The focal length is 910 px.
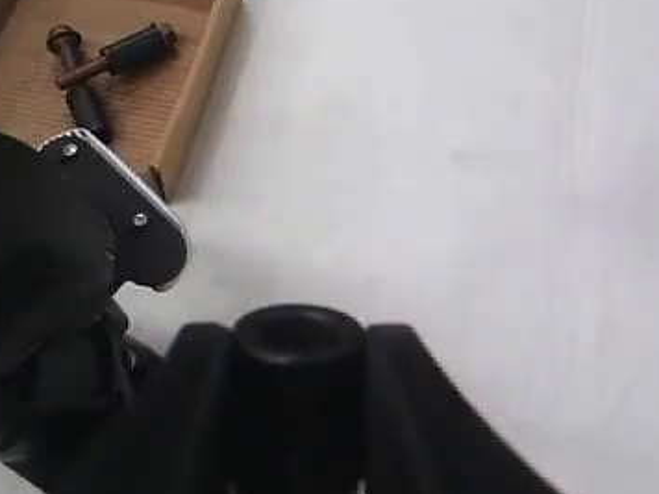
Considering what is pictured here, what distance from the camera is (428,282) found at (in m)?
0.472

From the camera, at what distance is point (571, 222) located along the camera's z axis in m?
0.483

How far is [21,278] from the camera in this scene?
0.744ft

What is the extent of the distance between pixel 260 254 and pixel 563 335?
15.8cm

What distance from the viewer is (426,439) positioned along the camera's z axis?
0.091 m

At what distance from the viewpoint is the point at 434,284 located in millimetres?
471

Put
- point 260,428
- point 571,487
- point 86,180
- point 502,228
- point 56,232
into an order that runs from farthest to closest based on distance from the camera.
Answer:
point 502,228 > point 571,487 > point 86,180 > point 56,232 > point 260,428

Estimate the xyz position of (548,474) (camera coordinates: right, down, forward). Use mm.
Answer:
(98, 101, 431)

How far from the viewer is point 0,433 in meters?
0.302

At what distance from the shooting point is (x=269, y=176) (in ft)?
1.647

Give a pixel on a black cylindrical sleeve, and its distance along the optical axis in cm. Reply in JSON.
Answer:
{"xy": [298, 467], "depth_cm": 11.0}

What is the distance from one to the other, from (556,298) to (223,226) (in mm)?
176

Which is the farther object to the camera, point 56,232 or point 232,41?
point 232,41

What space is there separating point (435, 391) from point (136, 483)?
0.111ft

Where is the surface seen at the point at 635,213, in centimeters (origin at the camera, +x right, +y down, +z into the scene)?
(16.0, -1.8, 48.4)

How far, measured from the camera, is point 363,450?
0.384 ft

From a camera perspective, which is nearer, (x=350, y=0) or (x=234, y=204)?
(x=234, y=204)

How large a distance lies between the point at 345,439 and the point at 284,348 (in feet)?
0.045
